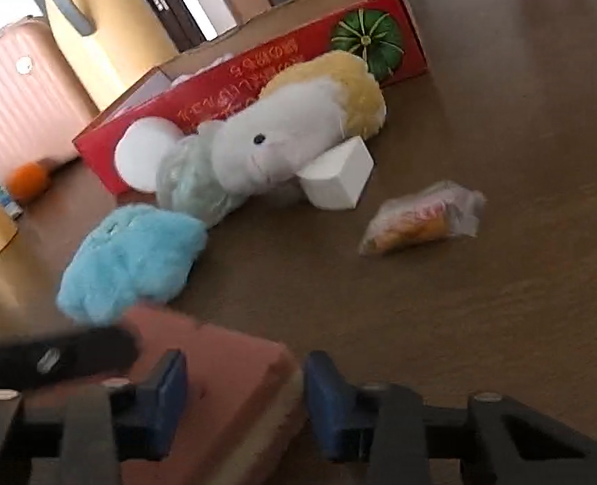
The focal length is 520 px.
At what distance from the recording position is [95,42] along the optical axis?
0.605m

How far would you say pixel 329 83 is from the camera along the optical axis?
0.955ft

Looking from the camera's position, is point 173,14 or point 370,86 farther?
point 173,14

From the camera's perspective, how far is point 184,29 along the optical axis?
4.378 m

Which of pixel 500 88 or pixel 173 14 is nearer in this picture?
pixel 500 88

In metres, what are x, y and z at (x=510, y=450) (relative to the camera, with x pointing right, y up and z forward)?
(0.037, -0.035, 0.078)

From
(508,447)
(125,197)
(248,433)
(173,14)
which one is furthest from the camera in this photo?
(173,14)

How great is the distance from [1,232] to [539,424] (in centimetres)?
64.4

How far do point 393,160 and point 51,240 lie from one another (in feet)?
1.202

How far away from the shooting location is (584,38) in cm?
30.5

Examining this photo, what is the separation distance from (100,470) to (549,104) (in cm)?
28.1

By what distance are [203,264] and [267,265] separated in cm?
5.2

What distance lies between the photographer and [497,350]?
0.527ft

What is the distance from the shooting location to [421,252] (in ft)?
0.715

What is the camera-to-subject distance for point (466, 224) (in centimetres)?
21.4

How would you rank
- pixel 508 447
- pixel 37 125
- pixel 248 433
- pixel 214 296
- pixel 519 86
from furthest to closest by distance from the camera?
1. pixel 37 125
2. pixel 519 86
3. pixel 214 296
4. pixel 248 433
5. pixel 508 447

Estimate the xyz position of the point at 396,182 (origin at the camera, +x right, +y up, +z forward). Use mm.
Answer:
(53, 32, 274)

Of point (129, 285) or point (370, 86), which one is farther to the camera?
point (370, 86)

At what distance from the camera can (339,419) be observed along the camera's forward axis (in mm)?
101

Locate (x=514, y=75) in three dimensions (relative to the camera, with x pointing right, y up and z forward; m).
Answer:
(0.144, 0.108, 0.308)

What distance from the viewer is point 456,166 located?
259 mm

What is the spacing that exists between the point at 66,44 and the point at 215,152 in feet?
1.570

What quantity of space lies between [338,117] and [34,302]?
28.2cm
